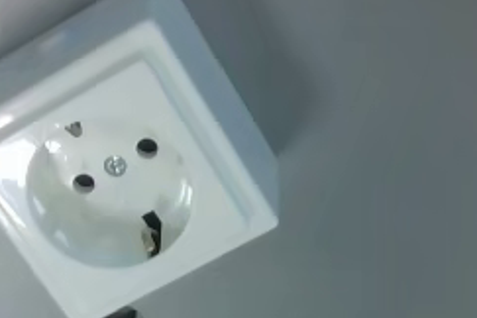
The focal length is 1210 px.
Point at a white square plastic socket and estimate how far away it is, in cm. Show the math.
Location: (124, 165)
Edge pixels: (43, 38), (182, 275)
Size in pixels = √((182 − 43)² + (275 − 38)²) = 275 px
True size ≈ 6.9 cm
Distance from the camera = focal length × true size / size in pixels = 1210 × 6.9 / 275 = 30.4 cm
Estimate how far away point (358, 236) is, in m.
0.348
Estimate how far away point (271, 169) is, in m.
0.318
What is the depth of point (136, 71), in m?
0.273
